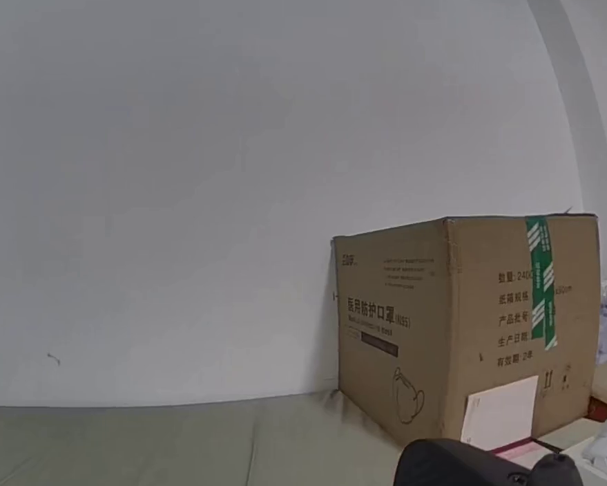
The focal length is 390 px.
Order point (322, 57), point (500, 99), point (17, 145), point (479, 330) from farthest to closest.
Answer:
point (500, 99), point (322, 57), point (17, 145), point (479, 330)

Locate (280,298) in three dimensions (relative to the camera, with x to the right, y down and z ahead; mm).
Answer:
(-71, 176, 1241)

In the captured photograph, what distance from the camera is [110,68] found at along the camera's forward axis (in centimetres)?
112.0

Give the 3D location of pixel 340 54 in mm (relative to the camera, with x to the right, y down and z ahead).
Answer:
(173, -681, 1362)

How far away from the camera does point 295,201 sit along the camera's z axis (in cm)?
127.5

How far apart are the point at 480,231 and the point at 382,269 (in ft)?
0.997

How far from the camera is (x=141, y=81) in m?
1.149

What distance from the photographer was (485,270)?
74.1cm

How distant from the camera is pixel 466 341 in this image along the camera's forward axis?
723 millimetres

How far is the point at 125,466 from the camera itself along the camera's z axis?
0.682 metres

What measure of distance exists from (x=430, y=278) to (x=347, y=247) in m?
0.437

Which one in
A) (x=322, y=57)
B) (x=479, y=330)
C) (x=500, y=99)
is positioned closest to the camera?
(x=479, y=330)

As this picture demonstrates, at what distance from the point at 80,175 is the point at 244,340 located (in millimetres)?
740

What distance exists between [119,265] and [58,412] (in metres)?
0.510

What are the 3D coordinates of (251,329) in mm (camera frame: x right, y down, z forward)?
(-158, 270, 1207)

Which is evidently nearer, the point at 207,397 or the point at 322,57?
the point at 207,397

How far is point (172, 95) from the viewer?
3.863 feet

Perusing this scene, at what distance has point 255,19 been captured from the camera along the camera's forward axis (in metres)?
1.283

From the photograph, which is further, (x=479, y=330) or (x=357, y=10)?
(x=357, y=10)

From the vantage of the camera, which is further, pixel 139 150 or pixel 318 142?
pixel 318 142

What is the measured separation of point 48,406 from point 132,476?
58.3cm

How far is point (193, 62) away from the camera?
47.50 inches

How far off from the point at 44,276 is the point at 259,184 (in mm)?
749
